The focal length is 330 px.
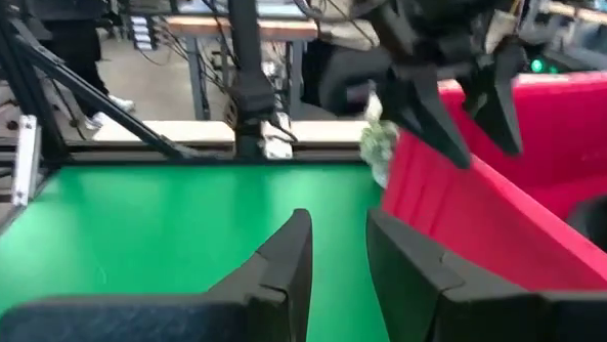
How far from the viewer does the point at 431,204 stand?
33.8cm

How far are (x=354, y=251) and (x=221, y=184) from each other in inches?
10.38

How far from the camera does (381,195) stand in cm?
60.2

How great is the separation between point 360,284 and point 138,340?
441 millimetres

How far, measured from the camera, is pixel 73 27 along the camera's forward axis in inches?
75.00

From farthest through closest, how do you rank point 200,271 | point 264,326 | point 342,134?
1. point 342,134
2. point 200,271
3. point 264,326

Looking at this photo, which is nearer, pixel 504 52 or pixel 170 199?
pixel 504 52

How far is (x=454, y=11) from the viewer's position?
239mm

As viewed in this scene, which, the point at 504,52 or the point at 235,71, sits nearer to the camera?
the point at 504,52

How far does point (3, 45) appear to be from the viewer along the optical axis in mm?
486

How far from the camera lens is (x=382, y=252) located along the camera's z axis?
0.088 meters

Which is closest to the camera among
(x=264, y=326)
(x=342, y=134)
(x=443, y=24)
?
(x=264, y=326)

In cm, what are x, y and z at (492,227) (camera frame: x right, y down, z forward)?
(14.7, 4.4, 25.5)

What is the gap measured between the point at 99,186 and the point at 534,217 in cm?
61.8

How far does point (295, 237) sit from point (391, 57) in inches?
8.95

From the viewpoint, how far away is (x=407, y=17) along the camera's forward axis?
27.7 centimetres

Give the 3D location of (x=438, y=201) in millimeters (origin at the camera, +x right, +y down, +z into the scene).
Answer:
(134, 30, 325)

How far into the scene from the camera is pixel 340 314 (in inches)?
15.94

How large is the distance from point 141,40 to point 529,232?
73.09 inches

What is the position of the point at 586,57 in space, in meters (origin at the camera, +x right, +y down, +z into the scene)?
(2.257, -0.902, 2.609)

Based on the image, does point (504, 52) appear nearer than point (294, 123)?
Yes

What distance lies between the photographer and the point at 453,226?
0.307 metres

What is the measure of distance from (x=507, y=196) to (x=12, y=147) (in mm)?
786
